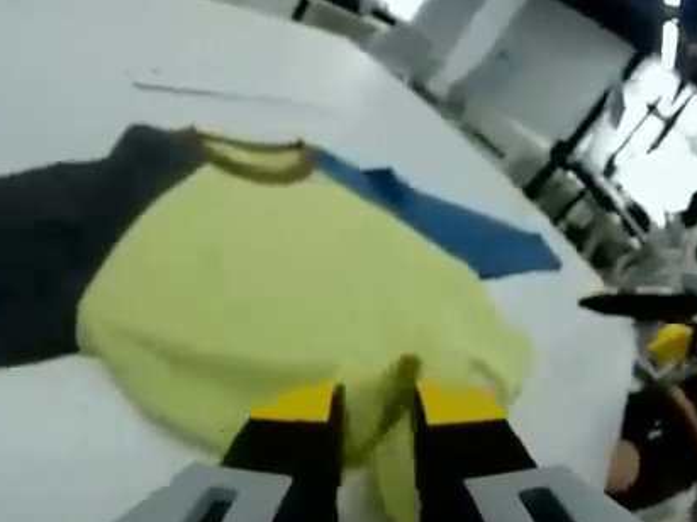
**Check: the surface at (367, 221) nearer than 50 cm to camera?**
Yep

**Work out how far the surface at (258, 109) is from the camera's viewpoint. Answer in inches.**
15.2 in

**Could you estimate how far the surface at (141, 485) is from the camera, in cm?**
11.1 cm

